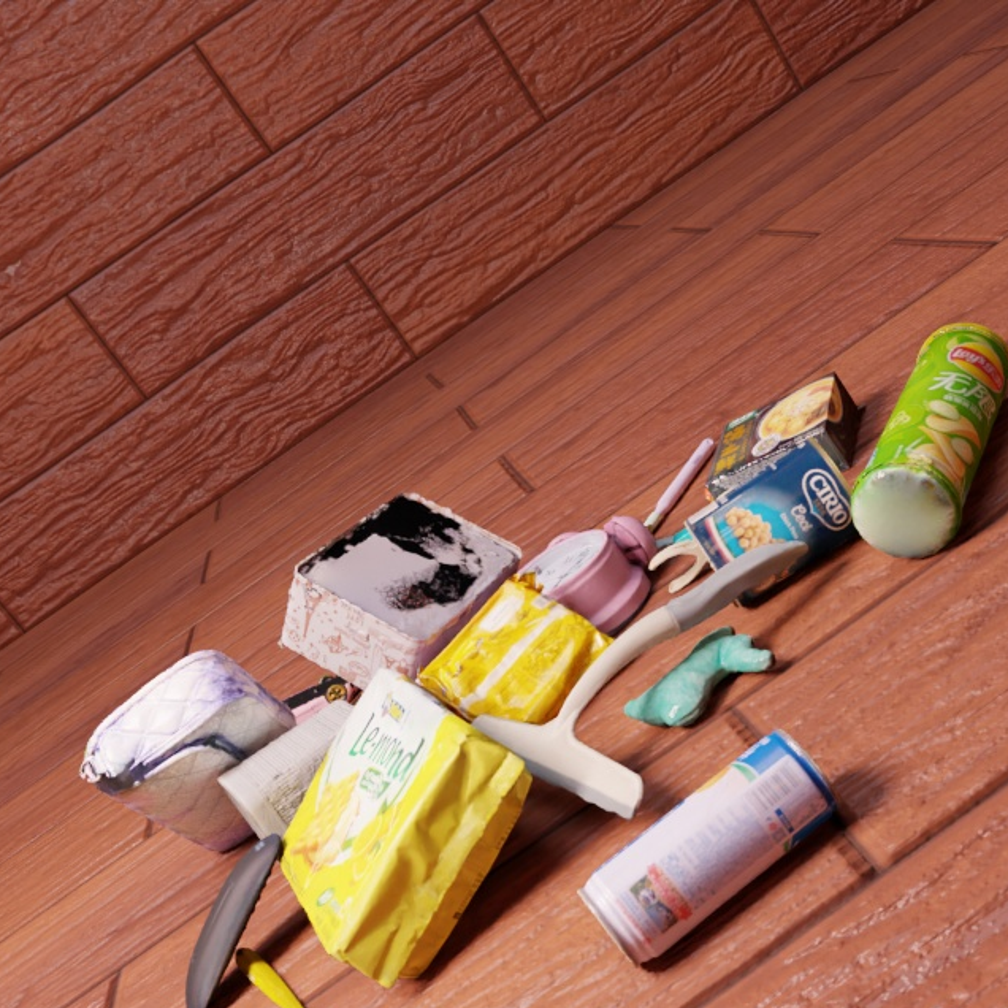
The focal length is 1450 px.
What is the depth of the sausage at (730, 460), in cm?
129.5
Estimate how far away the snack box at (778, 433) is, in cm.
120.9
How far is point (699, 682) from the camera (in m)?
0.930
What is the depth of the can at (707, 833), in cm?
74.3
